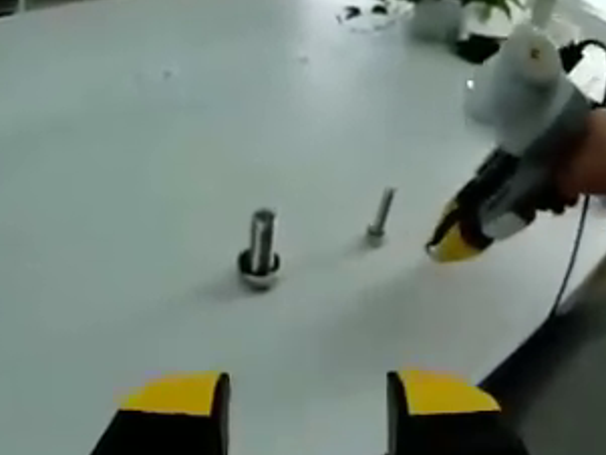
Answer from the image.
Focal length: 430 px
(1) is the camera less than 30 centimeters away from the small stud near [379, 218]
Solution: no
(2) How far into the scene is the spot at pixel [466, 85], counting from the camera?
Solution: about 77.3 centimeters
(3) What distance separates the spot at pixel [230, 206] from the camera?
Solution: about 41.8 centimeters
(4) Estimate the real-world distance between the small stud near [379, 218] and the spot at pixel [305, 166].
Solution: about 12.8 centimeters
(5) Which is nearer to us in this shot, the spot at pixel [135, 71] or the spot at pixel [305, 166]?
Solution: the spot at pixel [305, 166]
